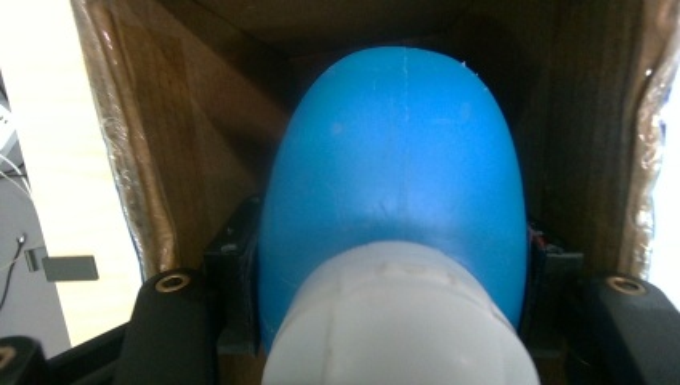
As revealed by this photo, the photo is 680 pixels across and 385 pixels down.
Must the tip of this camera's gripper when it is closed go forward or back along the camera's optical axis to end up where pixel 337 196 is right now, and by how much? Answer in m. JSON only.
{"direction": "back", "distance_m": 0.042}

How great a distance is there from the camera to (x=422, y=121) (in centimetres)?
7.3

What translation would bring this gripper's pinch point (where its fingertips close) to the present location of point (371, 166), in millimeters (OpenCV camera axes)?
(-3, -13, -42)

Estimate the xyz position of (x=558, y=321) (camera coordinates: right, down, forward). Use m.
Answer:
(0.049, 0.029, 0.077)

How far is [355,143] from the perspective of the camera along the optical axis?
0.072 m

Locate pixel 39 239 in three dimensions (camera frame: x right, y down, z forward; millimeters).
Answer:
(-254, 39, 292)

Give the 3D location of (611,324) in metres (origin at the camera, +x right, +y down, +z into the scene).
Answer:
(0.046, 0.022, 0.058)

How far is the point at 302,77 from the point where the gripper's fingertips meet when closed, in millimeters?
144

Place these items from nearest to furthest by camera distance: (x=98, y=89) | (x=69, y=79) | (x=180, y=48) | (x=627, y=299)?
1. (x=627, y=299)
2. (x=98, y=89)
3. (x=180, y=48)
4. (x=69, y=79)

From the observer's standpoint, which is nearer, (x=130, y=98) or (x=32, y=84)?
(x=130, y=98)

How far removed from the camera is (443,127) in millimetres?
73

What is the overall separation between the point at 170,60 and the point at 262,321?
3.15 inches

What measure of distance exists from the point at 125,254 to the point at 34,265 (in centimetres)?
9.3

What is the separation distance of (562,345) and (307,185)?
6.8cm

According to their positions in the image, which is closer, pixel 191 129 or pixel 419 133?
pixel 419 133

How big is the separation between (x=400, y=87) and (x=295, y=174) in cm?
2.9

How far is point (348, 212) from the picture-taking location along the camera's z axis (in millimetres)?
71

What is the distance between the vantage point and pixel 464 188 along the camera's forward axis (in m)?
0.073

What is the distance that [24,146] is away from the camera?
0.264m

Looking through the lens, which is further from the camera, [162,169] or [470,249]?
[162,169]

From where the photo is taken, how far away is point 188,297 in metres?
0.065

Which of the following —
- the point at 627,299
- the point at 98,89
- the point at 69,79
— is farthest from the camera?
the point at 69,79

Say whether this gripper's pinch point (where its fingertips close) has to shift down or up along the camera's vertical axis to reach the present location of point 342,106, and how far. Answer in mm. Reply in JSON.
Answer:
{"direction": "up", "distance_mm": 26}

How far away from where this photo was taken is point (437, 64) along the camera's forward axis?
0.258ft

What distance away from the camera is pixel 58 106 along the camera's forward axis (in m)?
0.254

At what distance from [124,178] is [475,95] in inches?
3.49

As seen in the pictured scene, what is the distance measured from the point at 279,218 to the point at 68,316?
33.0 centimetres
